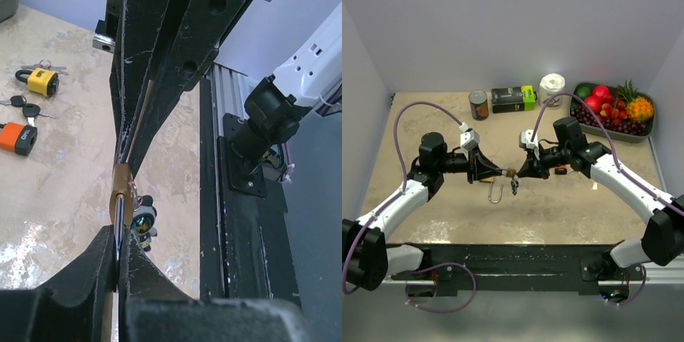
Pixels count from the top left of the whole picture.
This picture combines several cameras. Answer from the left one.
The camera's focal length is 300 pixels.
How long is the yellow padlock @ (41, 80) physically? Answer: My estimate is 68 millimetres.
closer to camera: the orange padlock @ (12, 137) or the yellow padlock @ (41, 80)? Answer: Closer: the orange padlock
